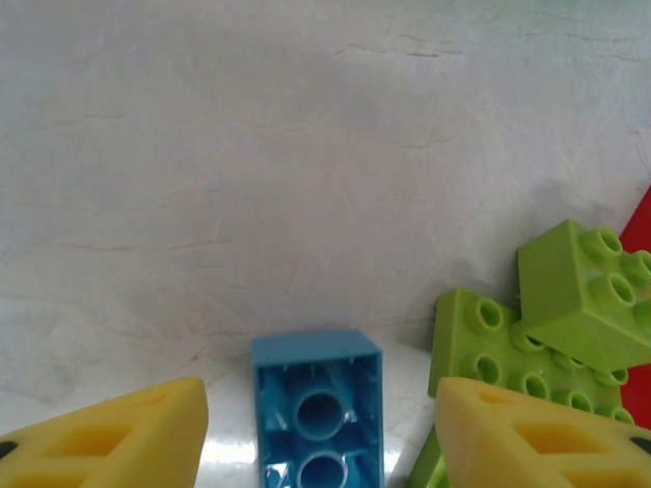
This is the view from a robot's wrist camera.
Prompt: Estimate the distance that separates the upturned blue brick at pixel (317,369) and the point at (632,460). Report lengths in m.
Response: Roughly 0.063 metres.

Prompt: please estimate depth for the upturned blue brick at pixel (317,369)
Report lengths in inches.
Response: 4.0 inches.

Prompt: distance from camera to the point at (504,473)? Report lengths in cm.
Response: 6.1 centimetres from the camera.

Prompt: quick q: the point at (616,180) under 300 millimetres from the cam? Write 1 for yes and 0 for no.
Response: 1

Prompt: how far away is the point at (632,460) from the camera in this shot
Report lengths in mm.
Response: It's about 58 millimetres away.

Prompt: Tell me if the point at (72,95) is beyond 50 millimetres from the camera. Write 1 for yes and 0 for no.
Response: 1

